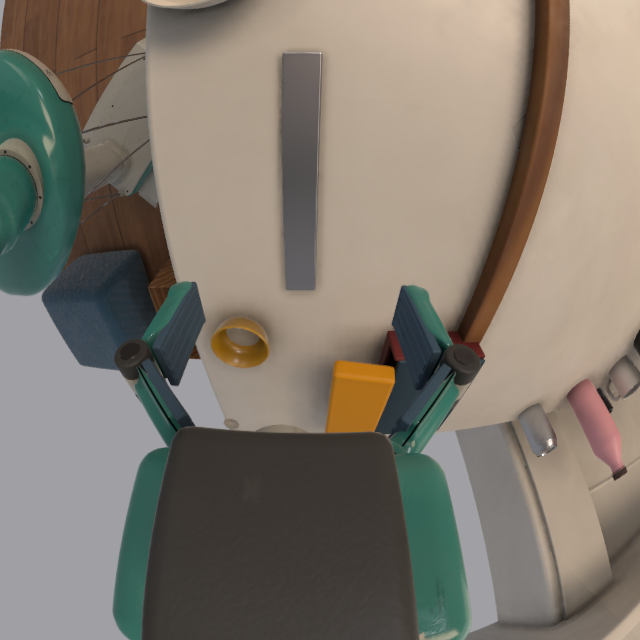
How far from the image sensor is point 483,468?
0.666 metres

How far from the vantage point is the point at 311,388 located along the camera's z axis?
400 millimetres

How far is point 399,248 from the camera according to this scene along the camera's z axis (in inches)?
10.25

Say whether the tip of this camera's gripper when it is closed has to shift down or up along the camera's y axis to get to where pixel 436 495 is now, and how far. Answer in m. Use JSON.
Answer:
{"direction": "down", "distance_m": 0.044}

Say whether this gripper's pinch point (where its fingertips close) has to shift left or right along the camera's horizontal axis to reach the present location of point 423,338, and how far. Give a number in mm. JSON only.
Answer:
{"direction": "right", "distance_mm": 51}

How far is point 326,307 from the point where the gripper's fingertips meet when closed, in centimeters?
17.0

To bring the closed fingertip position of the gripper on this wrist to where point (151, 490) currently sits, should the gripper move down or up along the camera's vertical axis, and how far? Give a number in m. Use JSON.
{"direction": "down", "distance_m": 0.043}

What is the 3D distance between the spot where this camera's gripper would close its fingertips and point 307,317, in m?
0.178

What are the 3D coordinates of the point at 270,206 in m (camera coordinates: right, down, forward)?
(-0.043, -0.098, 0.230)

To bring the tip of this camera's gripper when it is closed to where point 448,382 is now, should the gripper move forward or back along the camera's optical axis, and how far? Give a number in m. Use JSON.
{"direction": "back", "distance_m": 0.049}

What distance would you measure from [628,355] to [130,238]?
1.999m

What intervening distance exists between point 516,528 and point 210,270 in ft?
2.806

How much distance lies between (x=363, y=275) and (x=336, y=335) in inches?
3.36

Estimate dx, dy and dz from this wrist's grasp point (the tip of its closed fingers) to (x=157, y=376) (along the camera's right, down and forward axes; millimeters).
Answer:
(-43, 27, -54)

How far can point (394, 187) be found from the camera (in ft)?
0.726

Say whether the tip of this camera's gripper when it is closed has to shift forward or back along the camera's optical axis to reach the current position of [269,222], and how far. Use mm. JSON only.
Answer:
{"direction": "forward", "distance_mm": 104}

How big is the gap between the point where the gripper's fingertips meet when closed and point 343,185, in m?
0.138

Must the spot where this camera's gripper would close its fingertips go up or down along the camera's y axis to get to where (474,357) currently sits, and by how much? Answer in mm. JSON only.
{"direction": "down", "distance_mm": 23}

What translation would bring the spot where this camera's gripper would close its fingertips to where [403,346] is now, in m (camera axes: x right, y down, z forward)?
(0.049, 0.021, -0.010)

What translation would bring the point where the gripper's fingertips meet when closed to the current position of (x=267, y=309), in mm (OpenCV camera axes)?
(-46, -3, 168)
